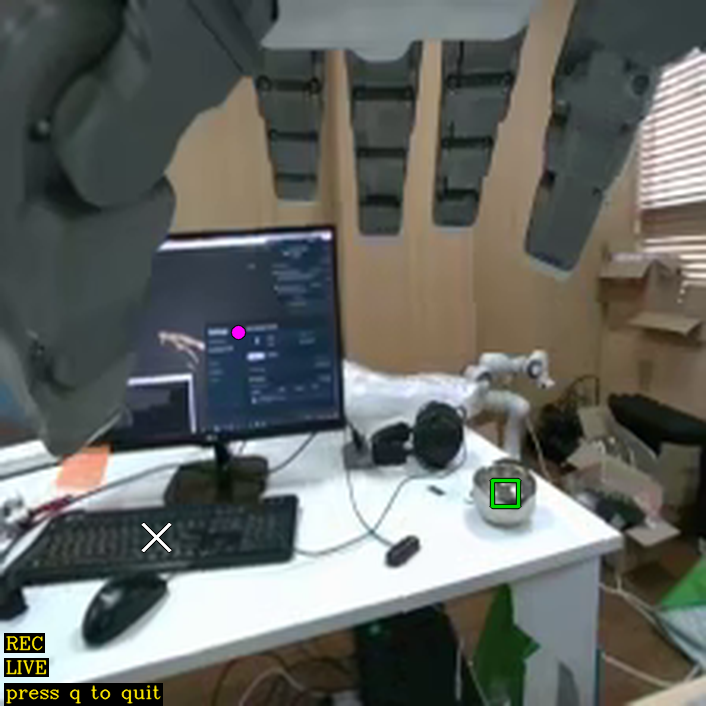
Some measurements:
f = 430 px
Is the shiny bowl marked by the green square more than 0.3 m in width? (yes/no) no
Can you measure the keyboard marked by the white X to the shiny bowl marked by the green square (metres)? 0.602 m
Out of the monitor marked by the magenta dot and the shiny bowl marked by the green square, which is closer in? the shiny bowl
